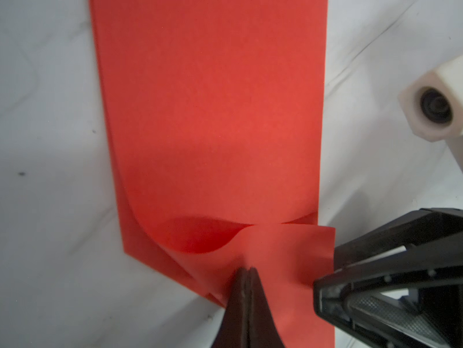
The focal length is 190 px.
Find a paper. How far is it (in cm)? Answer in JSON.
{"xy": [212, 73], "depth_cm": 8.2}
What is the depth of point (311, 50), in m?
0.106
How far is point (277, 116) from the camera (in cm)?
9.8
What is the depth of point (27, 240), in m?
0.062
